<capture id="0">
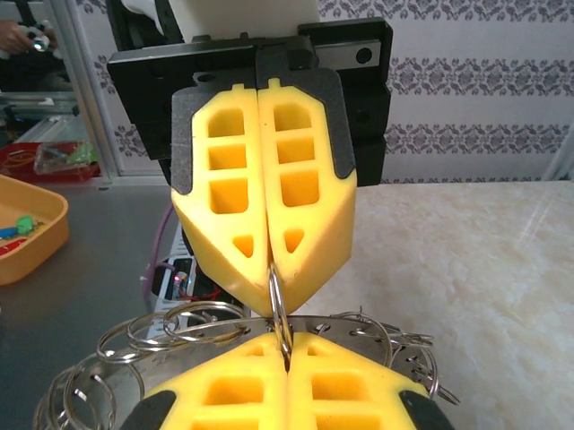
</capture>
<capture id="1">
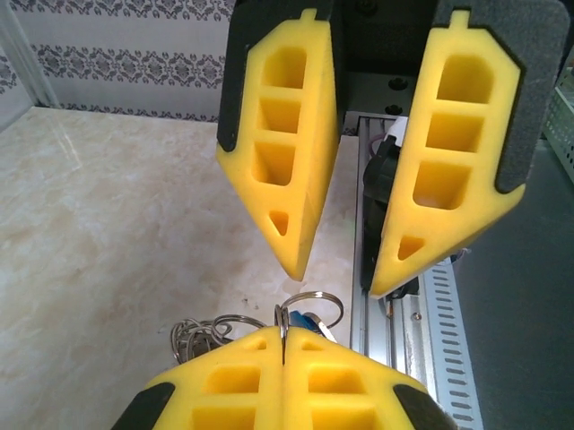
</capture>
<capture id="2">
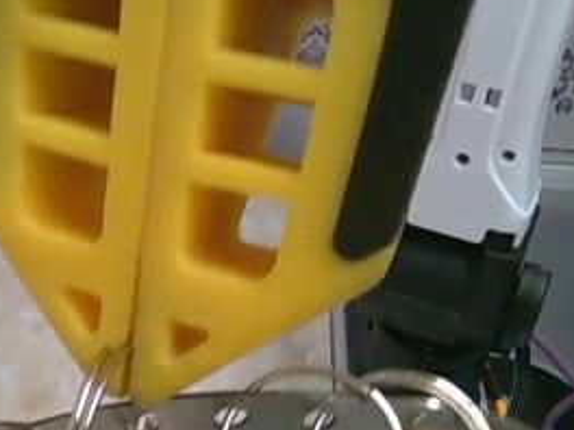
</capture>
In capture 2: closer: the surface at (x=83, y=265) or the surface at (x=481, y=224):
The surface at (x=83, y=265).
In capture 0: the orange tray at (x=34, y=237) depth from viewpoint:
49.3 centimeters.
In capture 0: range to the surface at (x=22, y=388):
38.6 centimeters.
